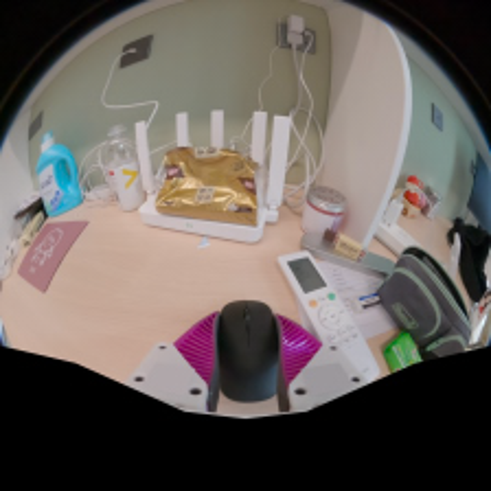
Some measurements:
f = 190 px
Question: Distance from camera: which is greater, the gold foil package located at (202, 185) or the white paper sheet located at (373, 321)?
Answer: the gold foil package

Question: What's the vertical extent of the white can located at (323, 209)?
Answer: 73 millimeters

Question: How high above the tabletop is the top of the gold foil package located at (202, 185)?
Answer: 121 millimeters

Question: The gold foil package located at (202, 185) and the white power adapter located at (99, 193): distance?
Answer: 357 millimeters

